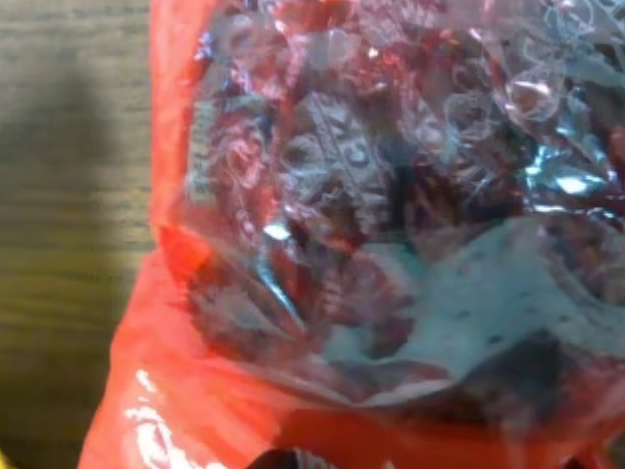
> Check whether the distance from the camera to the point at (544, 38) exceeds 4cm.
a. No
b. Yes
b. Yes
> Check whether the distance from the camera to the point at (226, 26) exceeds 5.2cm.
a. Yes
b. No
a. Yes
> Check whether the distance from the camera to the point at (106, 436) exceeds 7cm.
a. No
b. Yes
b. Yes
> Check whether the distance from the camera to the point at (122, 340) exceeds 8cm.
a. No
b. Yes
b. Yes
> Check whether the distance from the camera to the point at (176, 186) exceeds 30cm.
a. Yes
b. No
b. No
> Check whether the distance from the camera to the point at (144, 182) exceeds 40cm.
a. No
b. Yes
a. No
